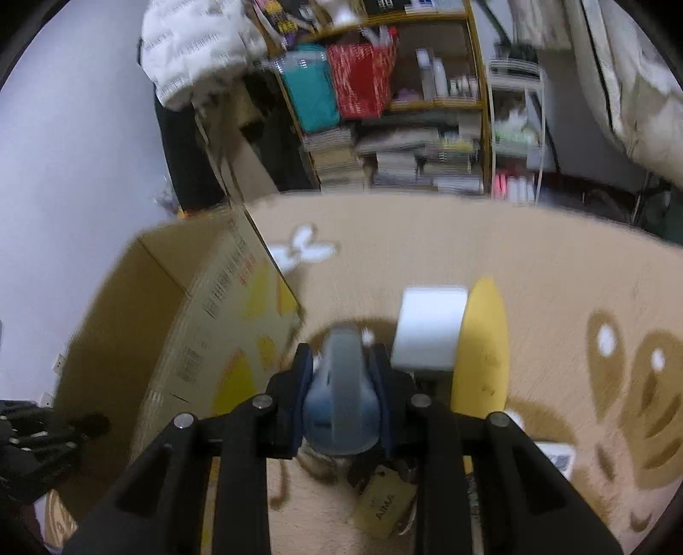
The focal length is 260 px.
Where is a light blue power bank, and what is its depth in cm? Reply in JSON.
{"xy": [341, 397], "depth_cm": 8.3}
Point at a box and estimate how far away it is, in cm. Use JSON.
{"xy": [205, 341], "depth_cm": 11.9}
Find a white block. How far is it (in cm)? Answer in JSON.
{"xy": [429, 328], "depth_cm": 16.9}
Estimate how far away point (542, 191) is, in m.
0.89
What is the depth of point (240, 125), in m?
0.83
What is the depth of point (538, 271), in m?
0.20
